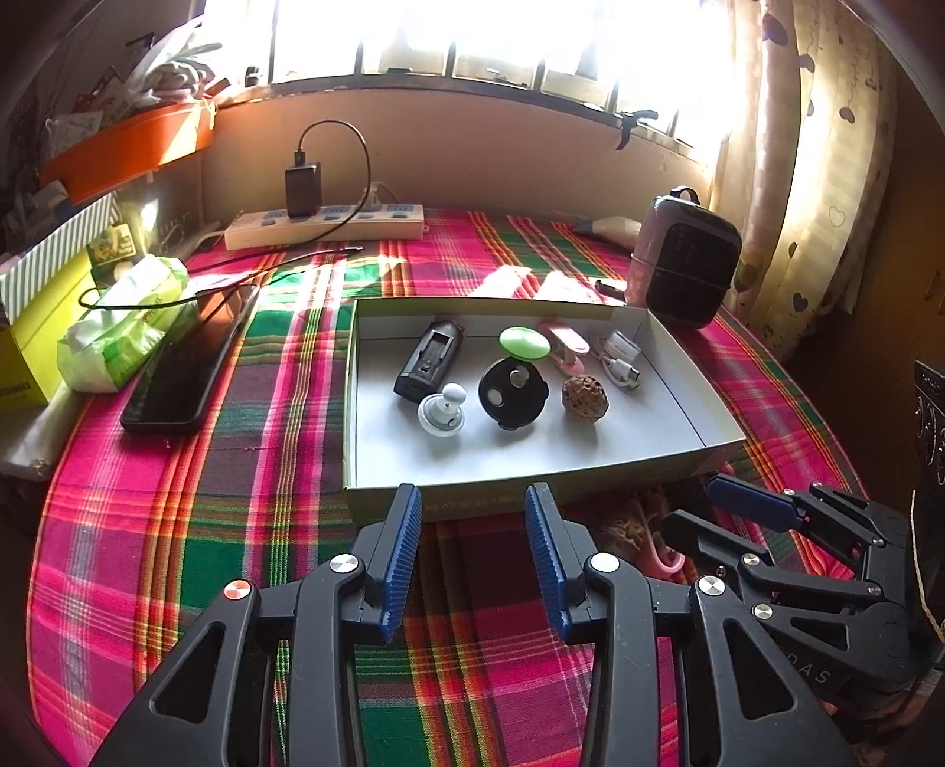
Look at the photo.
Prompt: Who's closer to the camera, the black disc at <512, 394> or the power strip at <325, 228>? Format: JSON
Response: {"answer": "black disc"}

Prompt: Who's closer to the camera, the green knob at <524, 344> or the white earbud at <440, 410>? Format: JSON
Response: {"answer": "white earbud"}

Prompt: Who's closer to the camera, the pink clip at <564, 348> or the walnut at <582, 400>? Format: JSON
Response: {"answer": "walnut"}

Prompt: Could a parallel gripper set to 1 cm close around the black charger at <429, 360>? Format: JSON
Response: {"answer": false}

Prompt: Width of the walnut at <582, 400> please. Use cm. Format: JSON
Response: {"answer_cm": 2.7}

